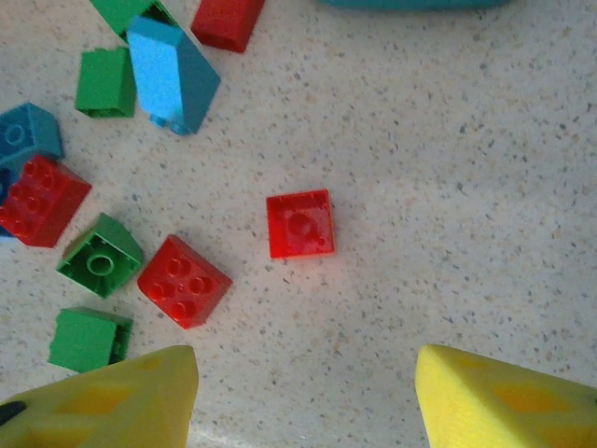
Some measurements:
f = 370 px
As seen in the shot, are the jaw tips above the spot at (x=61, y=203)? No.
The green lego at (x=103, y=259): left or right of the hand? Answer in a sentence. The green lego at (x=103, y=259) is positioned to the gripper's left.
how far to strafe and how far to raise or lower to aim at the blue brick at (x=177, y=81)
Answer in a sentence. The end effector points straight at the blue brick at (x=177, y=81) after shifting 6.6 cm left and 5.7 cm up.
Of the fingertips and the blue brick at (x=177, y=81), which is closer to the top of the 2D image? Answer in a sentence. The blue brick at (x=177, y=81) is nearer the top of the 2D image than the fingertips.
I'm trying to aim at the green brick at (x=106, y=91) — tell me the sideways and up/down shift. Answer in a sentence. The in-plane displacement between the gripper axis and the green brick at (x=106, y=91) amounts to 12.1 cm left and 4.9 cm up.
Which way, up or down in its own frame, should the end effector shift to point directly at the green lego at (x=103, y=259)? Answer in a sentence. In the gripper frame, pointing straight at the green lego at (x=103, y=259) requires the gripper to move down.
